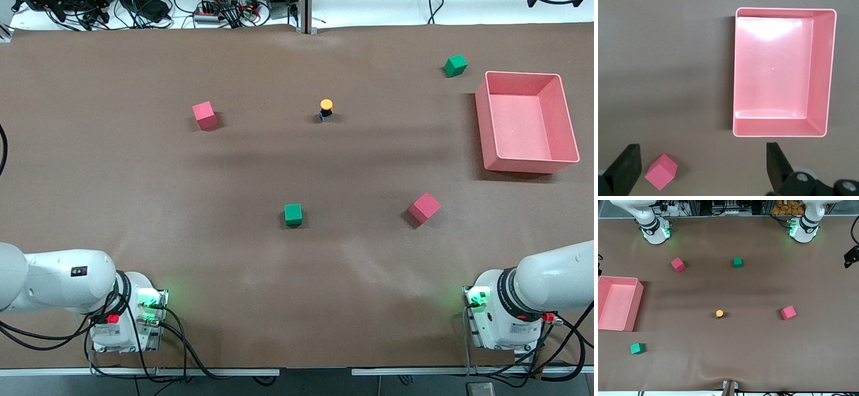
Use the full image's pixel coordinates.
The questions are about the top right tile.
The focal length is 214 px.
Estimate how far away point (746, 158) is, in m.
0.664
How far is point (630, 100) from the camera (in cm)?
63.5
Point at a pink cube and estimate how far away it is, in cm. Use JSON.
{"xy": [661, 171], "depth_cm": 60.1}
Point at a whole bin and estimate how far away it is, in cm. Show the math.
Position in the image: (821, 73)
Opposite edges: (734, 71), (831, 73)
Apparent size = √((831 − 734)² + (73 − 71)²) = 97 px
True size ≈ 25.2 cm
Distance from the camera = focal length × true size / apparent size = 214 × 25.2 / 97 = 55.6 cm
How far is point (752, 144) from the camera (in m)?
0.658
